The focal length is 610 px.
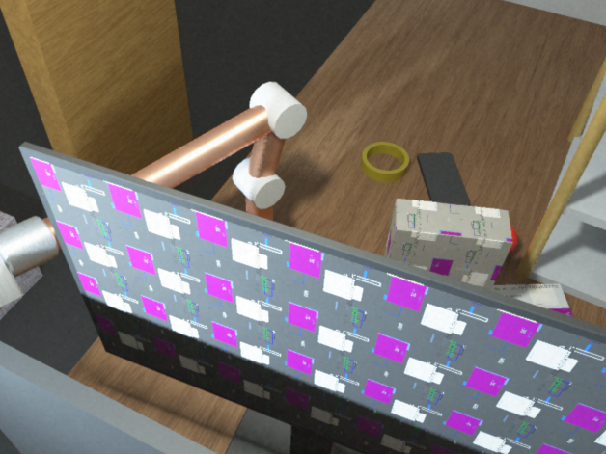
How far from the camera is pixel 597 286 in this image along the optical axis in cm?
101.8

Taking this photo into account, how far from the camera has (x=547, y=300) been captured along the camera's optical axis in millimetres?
979

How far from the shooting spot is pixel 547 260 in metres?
1.05

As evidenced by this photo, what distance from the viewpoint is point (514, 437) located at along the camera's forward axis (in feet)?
1.80

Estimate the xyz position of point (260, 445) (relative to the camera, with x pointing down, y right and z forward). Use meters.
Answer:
(0.300, -0.059, 0.828)

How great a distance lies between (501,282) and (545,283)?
3.00 inches

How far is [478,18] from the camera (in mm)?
1613

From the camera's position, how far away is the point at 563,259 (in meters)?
1.05

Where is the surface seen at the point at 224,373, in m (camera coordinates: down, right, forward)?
(0.167, -0.090, 0.690)

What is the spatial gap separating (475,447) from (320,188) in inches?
26.15

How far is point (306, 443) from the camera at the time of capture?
30.45 inches

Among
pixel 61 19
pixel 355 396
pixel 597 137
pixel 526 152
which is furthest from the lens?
pixel 61 19

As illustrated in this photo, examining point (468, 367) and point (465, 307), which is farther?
point (468, 367)

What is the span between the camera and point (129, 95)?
2084 millimetres

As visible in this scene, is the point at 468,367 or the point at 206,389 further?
the point at 206,389

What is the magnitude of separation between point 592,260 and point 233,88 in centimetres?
211.2

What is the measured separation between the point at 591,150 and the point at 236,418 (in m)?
0.62

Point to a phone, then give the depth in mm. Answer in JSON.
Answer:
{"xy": [442, 178], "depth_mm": 1191}
